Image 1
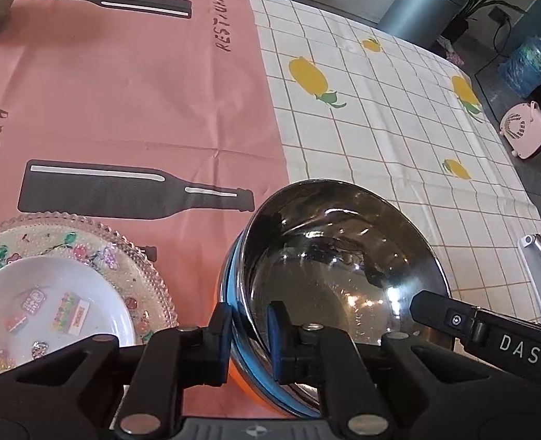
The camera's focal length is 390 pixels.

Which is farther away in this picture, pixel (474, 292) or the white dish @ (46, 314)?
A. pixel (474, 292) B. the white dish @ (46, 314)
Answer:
A.
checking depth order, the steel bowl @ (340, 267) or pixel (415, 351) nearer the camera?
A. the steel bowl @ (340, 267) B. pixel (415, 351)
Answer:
B.
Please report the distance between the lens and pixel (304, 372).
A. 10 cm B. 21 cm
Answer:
A.
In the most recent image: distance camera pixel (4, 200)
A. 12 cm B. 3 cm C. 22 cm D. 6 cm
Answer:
C.
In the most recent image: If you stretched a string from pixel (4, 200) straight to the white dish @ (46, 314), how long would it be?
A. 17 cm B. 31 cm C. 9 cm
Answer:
C.
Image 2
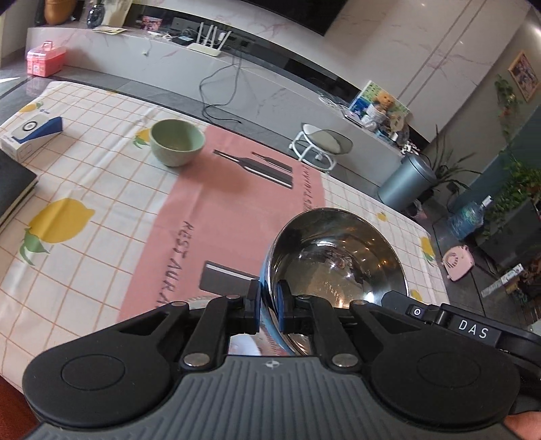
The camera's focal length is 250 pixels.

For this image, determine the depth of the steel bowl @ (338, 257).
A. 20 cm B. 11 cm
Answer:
A.
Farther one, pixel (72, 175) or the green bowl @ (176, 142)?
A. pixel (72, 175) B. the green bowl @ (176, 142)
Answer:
B.
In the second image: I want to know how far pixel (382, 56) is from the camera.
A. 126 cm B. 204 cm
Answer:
A.
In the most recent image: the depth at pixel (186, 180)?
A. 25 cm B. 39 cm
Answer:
B.
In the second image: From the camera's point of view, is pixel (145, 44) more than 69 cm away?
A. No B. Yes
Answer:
B.
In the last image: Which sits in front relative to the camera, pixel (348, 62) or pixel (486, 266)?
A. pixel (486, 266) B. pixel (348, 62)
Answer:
B.
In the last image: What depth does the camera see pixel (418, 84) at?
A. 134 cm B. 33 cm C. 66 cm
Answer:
A.
